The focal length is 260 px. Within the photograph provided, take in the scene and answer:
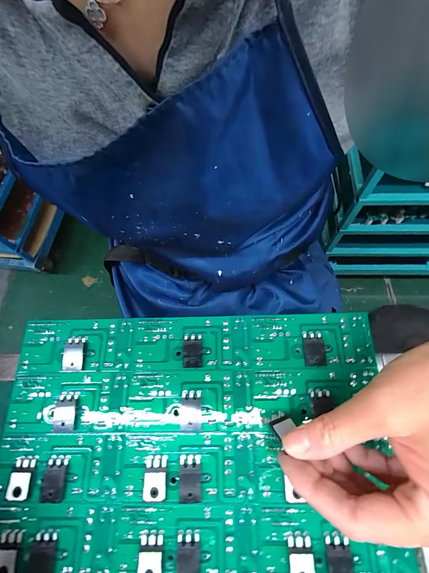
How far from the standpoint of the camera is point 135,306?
1.346 ft

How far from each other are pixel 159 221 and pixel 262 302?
0.604ft

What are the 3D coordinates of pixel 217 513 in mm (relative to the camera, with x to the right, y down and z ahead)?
(2, 153, 161)

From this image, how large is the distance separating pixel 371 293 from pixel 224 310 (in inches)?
40.05

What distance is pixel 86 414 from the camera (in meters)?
0.19

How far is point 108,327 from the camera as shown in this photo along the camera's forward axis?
0.714 feet

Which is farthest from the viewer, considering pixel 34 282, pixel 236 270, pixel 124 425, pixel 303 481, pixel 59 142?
pixel 34 282

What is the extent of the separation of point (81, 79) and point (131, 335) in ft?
0.57

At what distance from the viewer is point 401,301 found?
3.410 ft

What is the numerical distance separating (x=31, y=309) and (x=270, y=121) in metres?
1.30

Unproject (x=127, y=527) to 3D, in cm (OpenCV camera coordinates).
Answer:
(-5.8, 16.3, 16.1)

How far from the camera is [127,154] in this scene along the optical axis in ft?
0.50

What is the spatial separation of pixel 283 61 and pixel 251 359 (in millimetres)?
181

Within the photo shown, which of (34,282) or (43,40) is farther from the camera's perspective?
(34,282)

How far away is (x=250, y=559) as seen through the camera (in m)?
0.15

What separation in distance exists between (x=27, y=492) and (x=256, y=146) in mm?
280

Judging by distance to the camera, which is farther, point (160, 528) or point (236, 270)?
point (236, 270)

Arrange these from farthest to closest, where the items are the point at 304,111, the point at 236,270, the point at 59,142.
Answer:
the point at 236,270, the point at 59,142, the point at 304,111

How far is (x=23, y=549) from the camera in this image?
159 mm

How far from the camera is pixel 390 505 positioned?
0.328 feet

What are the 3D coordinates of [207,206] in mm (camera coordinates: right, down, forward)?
(-5, -57, 195)

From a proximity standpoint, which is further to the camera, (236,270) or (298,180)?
(236,270)

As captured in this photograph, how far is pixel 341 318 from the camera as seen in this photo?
0.675 feet
